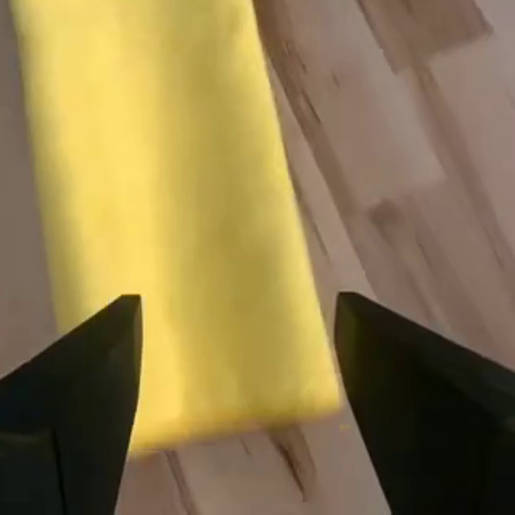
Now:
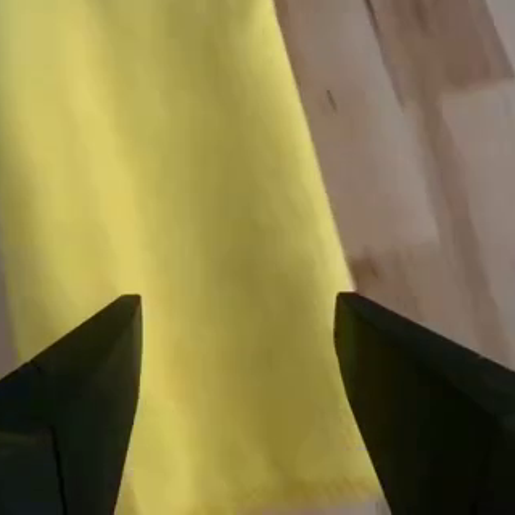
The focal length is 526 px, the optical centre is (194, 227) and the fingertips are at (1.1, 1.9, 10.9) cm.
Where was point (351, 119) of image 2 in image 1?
[354, 91]
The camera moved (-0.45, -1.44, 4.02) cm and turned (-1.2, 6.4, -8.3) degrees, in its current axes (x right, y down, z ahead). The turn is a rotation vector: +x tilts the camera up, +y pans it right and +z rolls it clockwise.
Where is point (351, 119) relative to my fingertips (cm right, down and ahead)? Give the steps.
In image 1: (354, 91)
Lens distortion: small
Without the rotation = (354, 91) rotated by (1.2, -6.4, 8.3) degrees = (311, 103)
Disparity in x = 311 - 351 = -40 px
Pixels from centre = 311 - 194 = 117 px
Depth = (focal length * move right - pixels from centre * move ahead) / disparity = (526 * (-0.45) - 117 * 4.02) / (-40) = (-236.7 - 470.34) / (-40) = -707.04 / (-40) = 17.7 cm
Right of the camera = (x - centre x) * depth / focal length = (351 - 194) * 17.7 / 526 = 5.3 cm
Down from the camera = (y - centre y) * depth / focal length = (119 - 227) * 17.7 / 526 = -3.6 cm
From the fingertips = (right, down, depth) - fingertips = (5.3, -3.6, 17.7) - (1.1, 1.9, 10.9) = (4.2, -5.5, 6.8) cm
Would closing now pinch that exact spot? no
